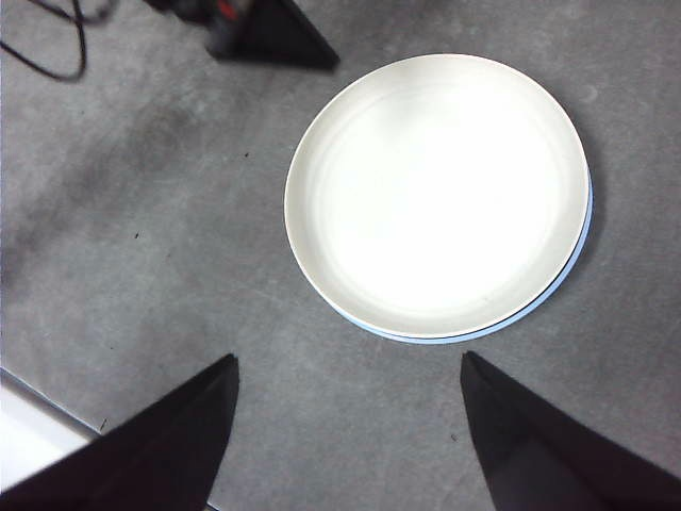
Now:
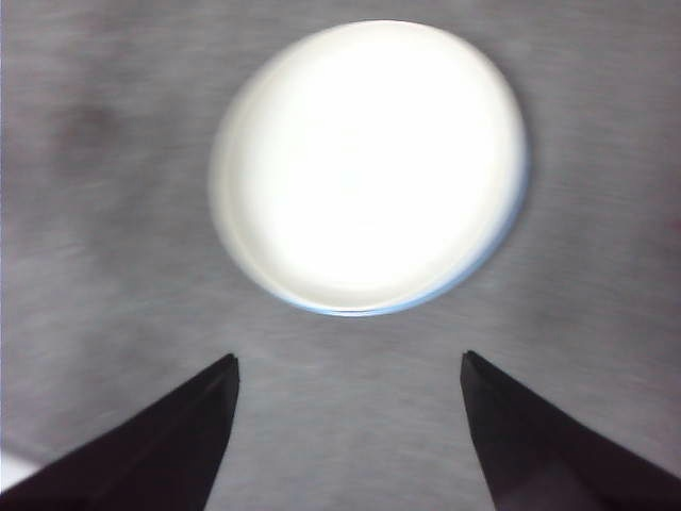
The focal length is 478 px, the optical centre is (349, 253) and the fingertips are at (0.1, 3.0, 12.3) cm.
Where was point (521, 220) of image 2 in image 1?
[583, 267]
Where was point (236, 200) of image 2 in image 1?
[302, 211]
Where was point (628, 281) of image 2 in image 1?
out of view
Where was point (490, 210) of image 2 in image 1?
[552, 252]
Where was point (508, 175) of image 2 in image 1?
[573, 219]
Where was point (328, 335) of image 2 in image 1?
[374, 356]
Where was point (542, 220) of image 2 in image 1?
[603, 269]
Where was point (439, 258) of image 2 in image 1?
[497, 294]
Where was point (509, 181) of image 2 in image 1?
[574, 226]
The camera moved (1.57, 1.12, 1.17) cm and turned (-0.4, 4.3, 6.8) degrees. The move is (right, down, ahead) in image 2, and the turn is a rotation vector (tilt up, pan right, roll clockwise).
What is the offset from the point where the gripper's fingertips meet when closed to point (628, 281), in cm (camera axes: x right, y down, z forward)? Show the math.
In image 1: out of view, so can't triangulate
Estimated depth ≈ 28.7 cm
Right of the camera ≈ 16.6 cm
Down from the camera ≈ 1.6 cm
Offset = (right, down, depth) − fingertips = (16.6, 1.6, 28.7) − (0.1, 3.0, 12.3) = (16.5, -1.4, 16.4) cm
If I closed now, would that point be between the fingertips? no
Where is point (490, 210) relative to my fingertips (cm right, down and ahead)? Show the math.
In image 1: (552, 252)
Lens distortion: small
Corrected for the turn = (552, 252) rotated by (0.4, -4.3, -6.8) degrees = (509, 227)
Shift in x = 509 − 490 = 19 px
Pixels from centre = 509 − 349 = 160 px
Depth = (focal length × move right − pixels from centre × move ahead) ÷ shift = (478 × 1.57 − 160 × 1.17) ÷ 19 = (750.46 − 187.2) ÷ 19 = 563.26 ÷ 19 = 29.6 cm
Right of the camera = (x − centre x) × depth ÷ focal length = (490 − 349) × 29.6 ÷ 478 = 8.7 cm
Down from the camera = (y − centre y) × depth ÷ focal length = (210 − 253) × 29.6 ÷ 478 = -2.7 cm
Offset = (right, down, depth) − fingertips = (8.7, -2.7, 29.6) − (0.1, 3.0, 12.3) = (8.6, -5.7, 17.3) cm
If I closed now, would that point be between the fingertips? no
